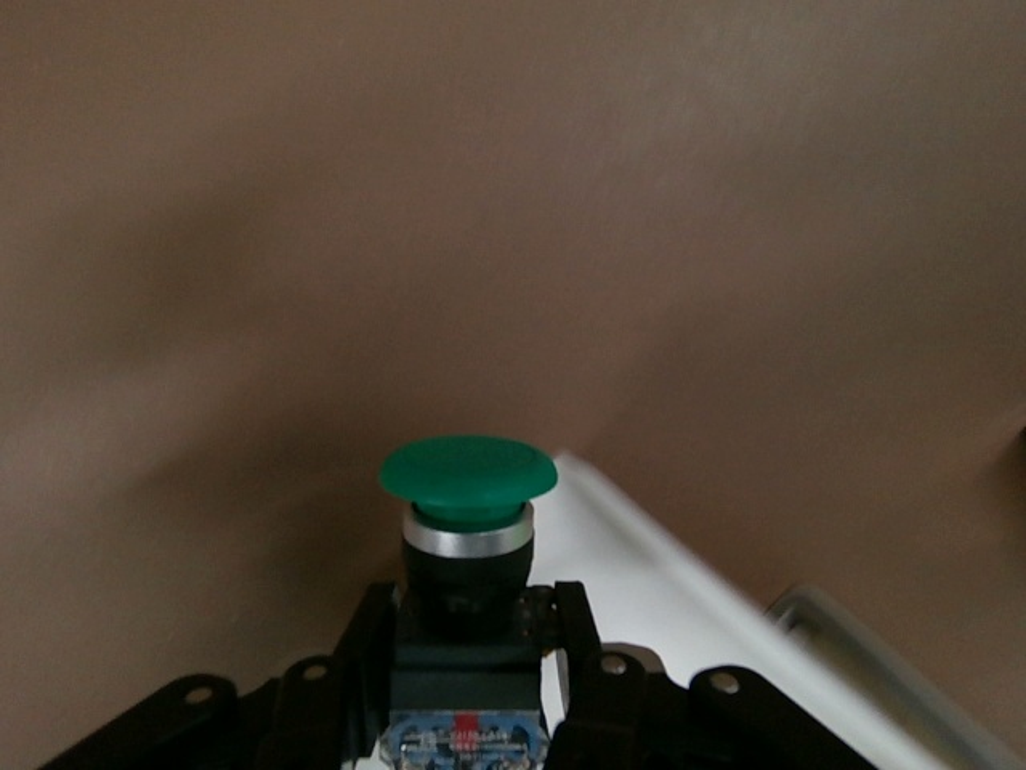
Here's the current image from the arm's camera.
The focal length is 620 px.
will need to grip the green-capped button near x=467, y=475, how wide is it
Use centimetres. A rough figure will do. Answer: 4 centimetres
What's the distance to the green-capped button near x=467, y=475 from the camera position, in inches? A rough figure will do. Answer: 5 inches
